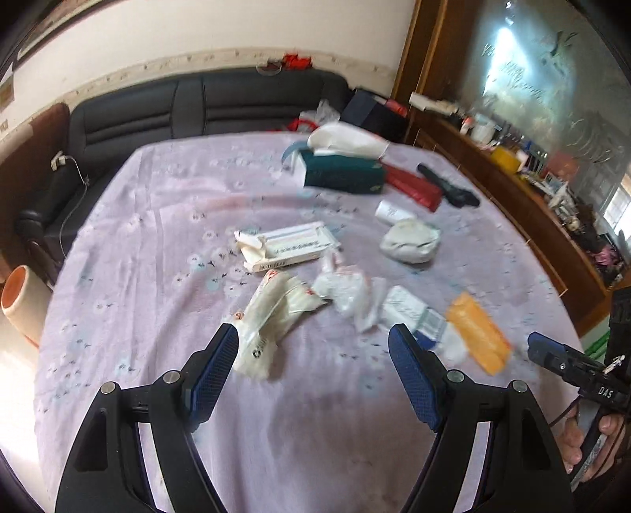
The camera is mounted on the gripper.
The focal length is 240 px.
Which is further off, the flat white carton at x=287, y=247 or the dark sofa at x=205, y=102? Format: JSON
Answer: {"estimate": "dark sofa"}
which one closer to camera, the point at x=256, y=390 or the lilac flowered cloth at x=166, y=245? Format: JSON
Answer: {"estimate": "point at x=256, y=390"}
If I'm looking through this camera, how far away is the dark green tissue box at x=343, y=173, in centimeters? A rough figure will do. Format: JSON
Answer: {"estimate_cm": 36}
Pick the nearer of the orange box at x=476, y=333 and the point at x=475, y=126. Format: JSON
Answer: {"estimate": "orange box at x=476, y=333"}
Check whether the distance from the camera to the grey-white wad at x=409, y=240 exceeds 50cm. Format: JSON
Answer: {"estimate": false}
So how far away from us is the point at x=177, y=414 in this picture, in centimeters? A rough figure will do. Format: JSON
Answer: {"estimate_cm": 5}
